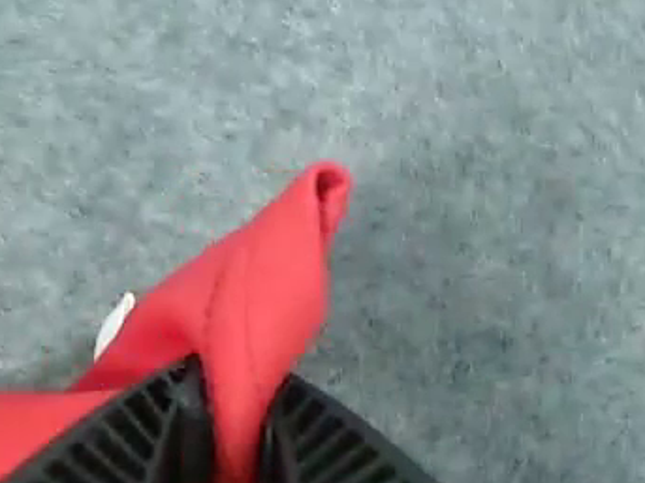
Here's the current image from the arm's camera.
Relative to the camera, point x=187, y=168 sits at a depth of 232 millimetres.
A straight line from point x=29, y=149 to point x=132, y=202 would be 30 millimetres long.
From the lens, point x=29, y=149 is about 221 millimetres away.
